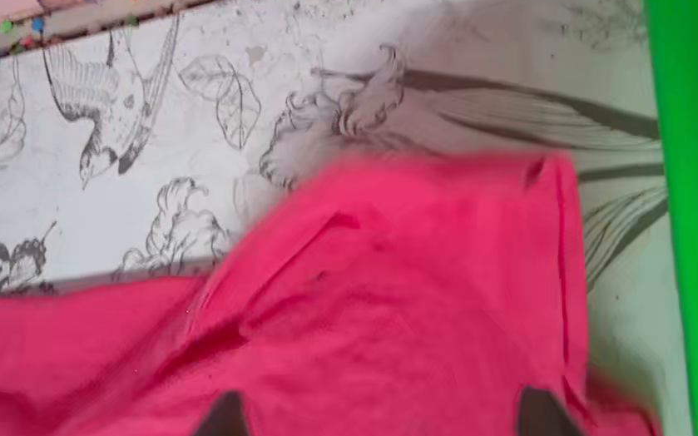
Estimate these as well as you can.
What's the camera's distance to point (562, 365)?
9.9 inches
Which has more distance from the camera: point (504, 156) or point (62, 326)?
Point (62, 326)
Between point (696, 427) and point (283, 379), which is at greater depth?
Point (283, 379)
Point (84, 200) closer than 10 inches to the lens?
No
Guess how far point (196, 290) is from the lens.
12.9 inches
